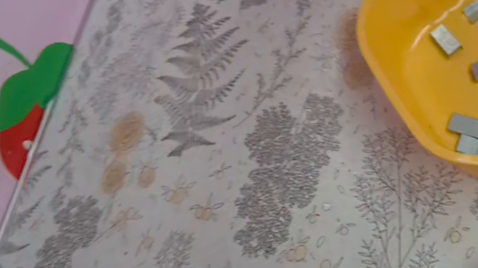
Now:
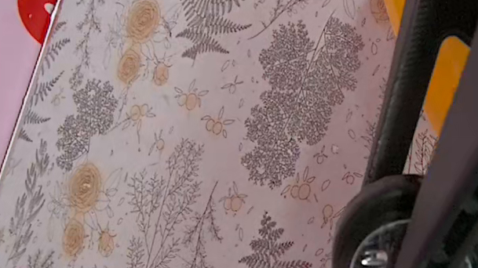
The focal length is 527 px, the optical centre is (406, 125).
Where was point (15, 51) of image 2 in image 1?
out of view
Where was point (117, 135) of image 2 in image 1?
[101, 245]
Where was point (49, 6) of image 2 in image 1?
[28, 143]
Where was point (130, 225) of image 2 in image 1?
out of view
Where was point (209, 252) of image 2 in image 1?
out of view
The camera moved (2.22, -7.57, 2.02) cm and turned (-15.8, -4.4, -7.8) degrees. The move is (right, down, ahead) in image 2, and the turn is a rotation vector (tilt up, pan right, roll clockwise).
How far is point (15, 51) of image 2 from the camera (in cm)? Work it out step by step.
Match in image 1: out of view, so can't triangulate
Estimated depth ≈ 52.7 cm
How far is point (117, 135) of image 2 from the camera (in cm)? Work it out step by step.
Match in image 1: (101, 245)
Lens distortion: small, but non-square pixels can throw off triangulation
Estimated depth ≈ 46.1 cm
